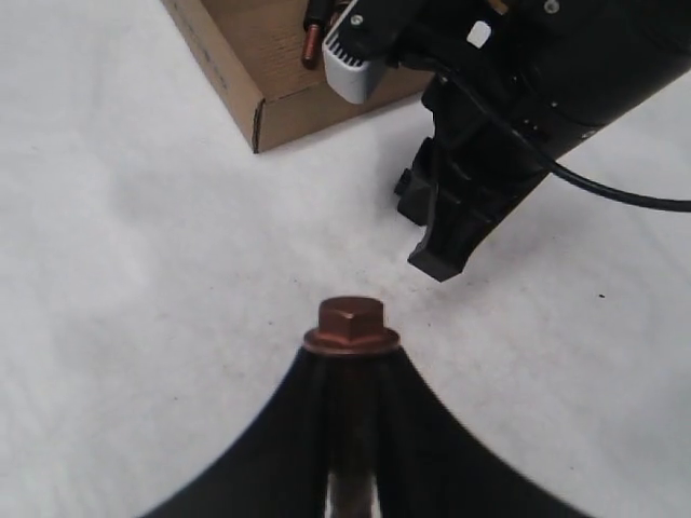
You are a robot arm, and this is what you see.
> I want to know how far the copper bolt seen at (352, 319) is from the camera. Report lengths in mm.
103
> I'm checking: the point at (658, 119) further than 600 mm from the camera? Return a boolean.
False
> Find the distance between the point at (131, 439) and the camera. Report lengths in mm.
259
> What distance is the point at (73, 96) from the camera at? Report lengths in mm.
328
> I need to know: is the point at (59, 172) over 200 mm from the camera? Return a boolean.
True
